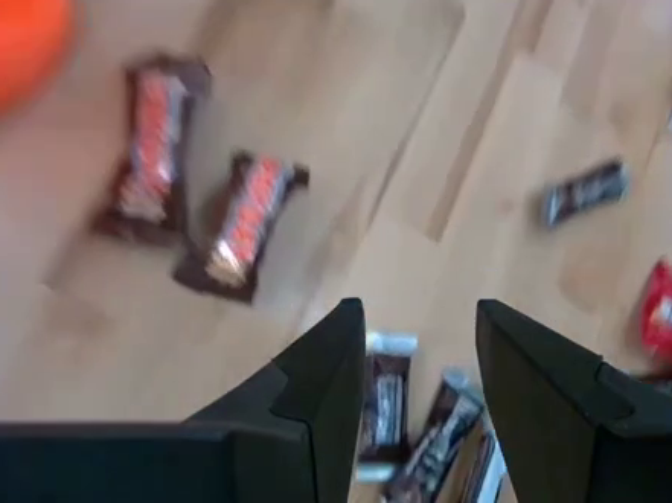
does the dark brown candy bar at (168, 81) fall within 12 inches of gripper tips Answer: Yes.
